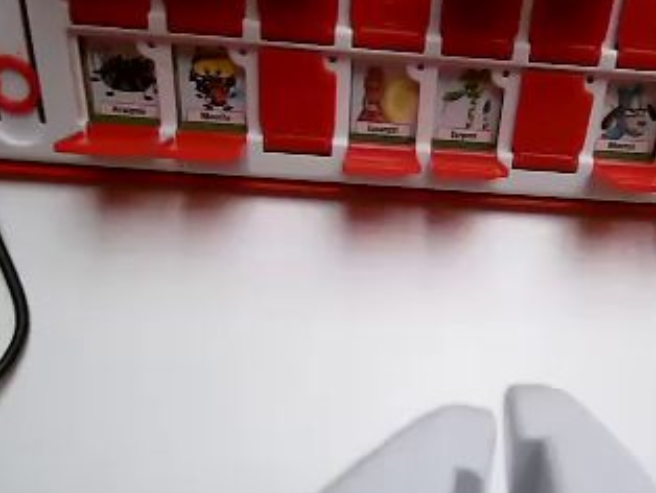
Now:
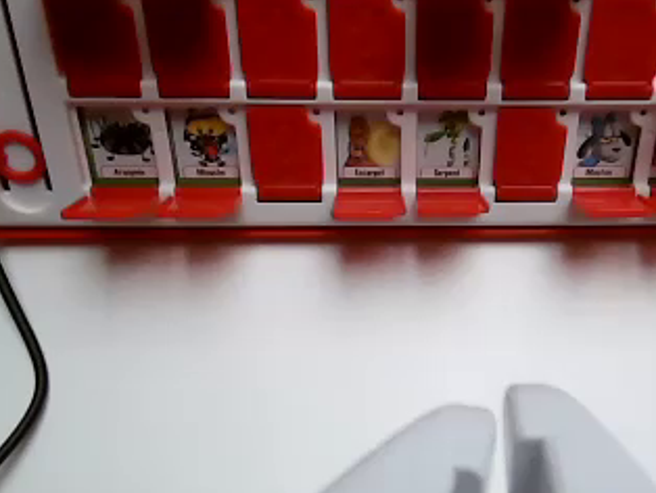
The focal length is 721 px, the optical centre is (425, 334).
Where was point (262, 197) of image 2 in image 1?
[268, 146]
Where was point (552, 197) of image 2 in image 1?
[572, 168]
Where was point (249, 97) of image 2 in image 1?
[263, 38]
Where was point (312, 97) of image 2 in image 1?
[329, 43]
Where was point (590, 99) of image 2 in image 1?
[620, 67]
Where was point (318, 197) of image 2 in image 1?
[328, 151]
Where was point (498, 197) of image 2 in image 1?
[516, 164]
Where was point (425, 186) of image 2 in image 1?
[440, 148]
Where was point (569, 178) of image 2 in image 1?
[591, 150]
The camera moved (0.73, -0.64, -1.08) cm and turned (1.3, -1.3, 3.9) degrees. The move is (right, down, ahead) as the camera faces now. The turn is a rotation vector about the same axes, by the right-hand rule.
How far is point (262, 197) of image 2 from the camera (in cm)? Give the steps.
In image 1: (268, 146)
Lens distortion: small
Without the rotation = (268, 146) rotated by (-1.3, 1.3, -3.9) degrees = (274, 175)
Shift in y = 175 − 197 = -22 px
Pixels from centre = 175 − 334 = -159 px
Depth = (focal length × move down − pixels from centre × move ahead) ÷ shift = (721 × (-0.64) − (-159) × (-1.08)) ÷ (-22) = (-461.44 − 171.72) ÷ (-22) = -633.16 ÷ (-22) = 28.8 cm
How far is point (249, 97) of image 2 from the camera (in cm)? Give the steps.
In image 1: (263, 38)
Lens distortion: small
Without the rotation = (263, 38) rotated by (-1.3, 1.3, -3.9) degrees = (263, 69)
Shift in y = 69 − 97 = -28 px
Pixels from centre = 69 − 334 = -265 px
Depth = (focal length × move down − pixels from centre × move ahead) ÷ shift = (721 × (-0.64) − (-265) × (-1.08)) ÷ (-28) = (-461.44 − 286.2) ÷ (-28) = -747.64 ÷ (-28) = 26.7 cm
